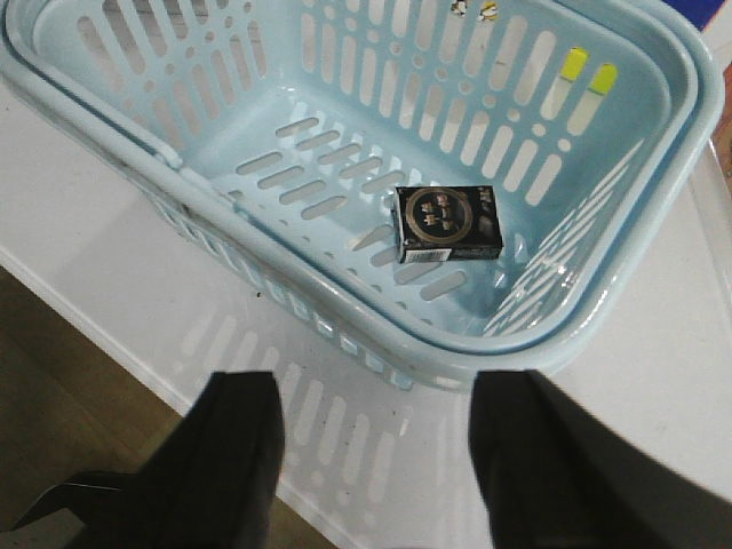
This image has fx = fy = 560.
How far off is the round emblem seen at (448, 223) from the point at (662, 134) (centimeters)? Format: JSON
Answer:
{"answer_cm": 16.4}
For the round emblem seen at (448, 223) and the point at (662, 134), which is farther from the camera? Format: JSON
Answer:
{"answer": "round emblem seen at (448, 223)"}
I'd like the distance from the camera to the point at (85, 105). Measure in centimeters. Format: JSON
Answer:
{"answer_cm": 24.8}
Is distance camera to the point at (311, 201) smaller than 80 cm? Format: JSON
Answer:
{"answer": true}
